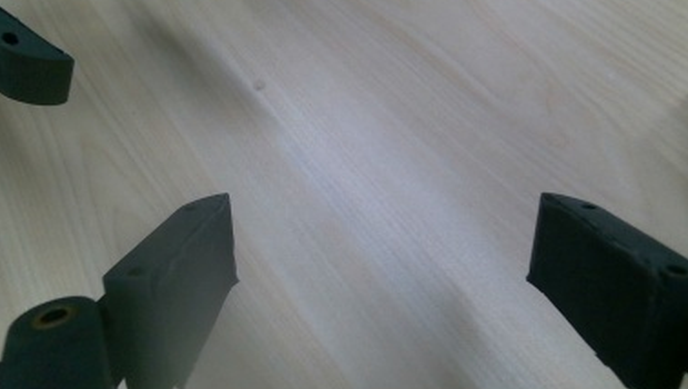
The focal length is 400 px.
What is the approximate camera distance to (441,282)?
0.144 meters

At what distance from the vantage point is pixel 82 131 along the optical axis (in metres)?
0.182

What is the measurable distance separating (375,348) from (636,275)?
8.9cm

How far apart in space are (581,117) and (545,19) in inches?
2.32

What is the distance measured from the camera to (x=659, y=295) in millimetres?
63

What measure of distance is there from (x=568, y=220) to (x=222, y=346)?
0.117m

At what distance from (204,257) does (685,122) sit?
0.199 metres

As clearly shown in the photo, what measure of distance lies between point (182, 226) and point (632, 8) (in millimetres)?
233

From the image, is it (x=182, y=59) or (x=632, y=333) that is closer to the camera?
(x=632, y=333)

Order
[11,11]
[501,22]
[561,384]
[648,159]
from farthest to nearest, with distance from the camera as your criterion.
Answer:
1. [11,11]
2. [501,22]
3. [648,159]
4. [561,384]

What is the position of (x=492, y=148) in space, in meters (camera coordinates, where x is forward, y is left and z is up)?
(0.165, -0.062, 0.019)

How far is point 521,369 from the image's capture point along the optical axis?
0.428ft

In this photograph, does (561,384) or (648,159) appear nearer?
(561,384)

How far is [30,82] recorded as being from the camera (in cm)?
9.7

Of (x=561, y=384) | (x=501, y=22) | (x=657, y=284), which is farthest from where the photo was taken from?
(x=501, y=22)

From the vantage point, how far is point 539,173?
0.159 metres

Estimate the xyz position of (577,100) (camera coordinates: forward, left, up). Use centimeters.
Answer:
(17.2, -10.3, 4.1)

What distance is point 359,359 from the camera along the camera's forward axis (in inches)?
5.32

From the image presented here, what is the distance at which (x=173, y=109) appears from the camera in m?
0.184

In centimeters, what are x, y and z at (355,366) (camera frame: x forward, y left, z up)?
(13.4, -0.4, -5.8)

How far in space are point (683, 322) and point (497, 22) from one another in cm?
17.0

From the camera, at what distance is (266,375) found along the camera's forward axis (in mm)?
135

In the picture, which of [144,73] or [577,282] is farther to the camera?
[144,73]
